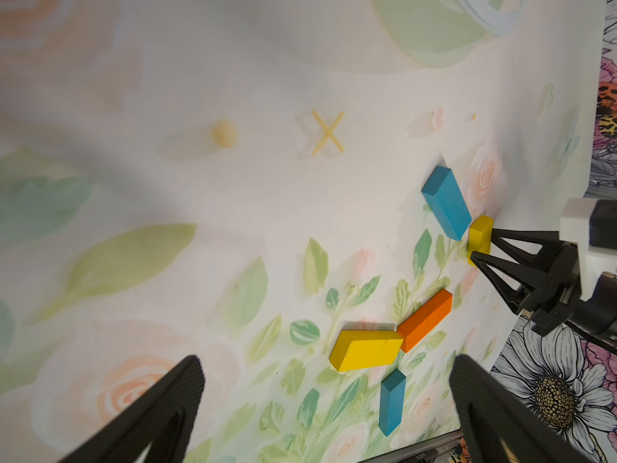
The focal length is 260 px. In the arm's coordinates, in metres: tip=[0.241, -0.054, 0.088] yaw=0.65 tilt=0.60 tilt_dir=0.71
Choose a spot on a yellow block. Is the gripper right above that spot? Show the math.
Yellow block: pixel (362, 349)
Going straight down, the gripper lands at: (254, 264)
Offset right in the image ≈ 0.082 m
Offset up in the image ≈ -0.110 m
Image right, in the arm's axes = (cos(yaw), sin(yaw)) = (cos(0.65), sin(0.65)) = (0.796, 0.605)
Image up, in the arm's axes = (-sin(yaw), cos(yaw)) = (-0.605, 0.796)
Move = offset right × image right + offset up × image up = 0.082 × (0.796, 0.605) + (-0.110) × (-0.605, 0.796) = (0.132, -0.038) m
Goal = tip + move = (0.241, -0.054) + (0.132, -0.038) = (0.373, -0.092) m
Length of the move = √(0.132² + (-0.038)²) = 0.137 m
Lined up (within 0.02 m)? 0.137 ≥ 0.02, so no
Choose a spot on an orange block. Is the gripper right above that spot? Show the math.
Orange block: pixel (421, 322)
Going straight down, the gripper lands at: (254, 264)
Offset right in the image ≈ 0.171 m
Offset up in the image ≈ -0.130 m
Image right, in the arm's axes = (cos(yaw), sin(yaw)) = (cos(0.65), sin(0.65)) = (0.796, 0.605)
Image up, in the arm's axes = (-sin(yaw), cos(yaw)) = (-0.605, 0.796)
Move = offset right × image right + offset up × image up = 0.171 × (0.796, 0.605) + (-0.130) × (-0.605, 0.796) = (0.215, 0.000) m
Goal = tip + move = (0.241, -0.054) + (0.215, 0.000) = (0.456, -0.054) m
Length of the move = √(0.215² + 0.000²) = 0.215 m
Lined up (within 0.02 m)? 0.215 ≥ 0.02, so no
